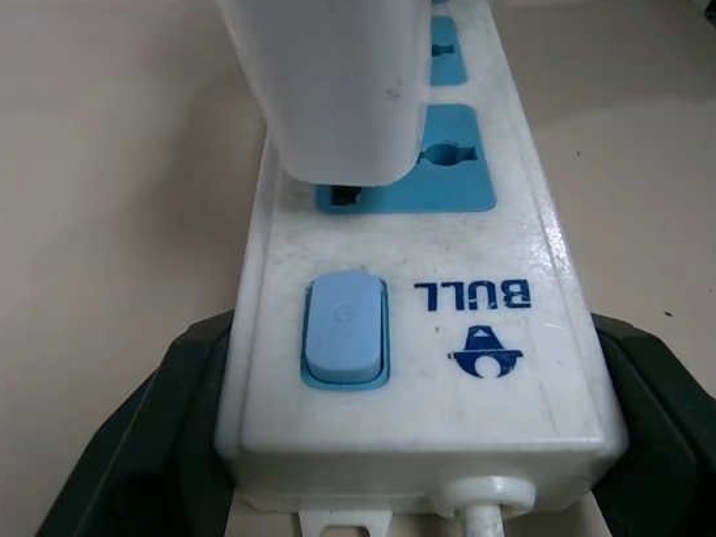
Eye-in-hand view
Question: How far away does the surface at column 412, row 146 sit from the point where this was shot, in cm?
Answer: about 8.5 cm

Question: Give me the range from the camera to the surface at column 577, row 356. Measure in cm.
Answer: about 7.5 cm

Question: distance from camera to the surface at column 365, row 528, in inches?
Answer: about 3.5 in

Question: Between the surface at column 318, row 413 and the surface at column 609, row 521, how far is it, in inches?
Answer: about 1.8 in

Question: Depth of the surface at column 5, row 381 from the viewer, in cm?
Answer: about 11.0 cm

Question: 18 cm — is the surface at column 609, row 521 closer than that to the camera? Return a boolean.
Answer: true

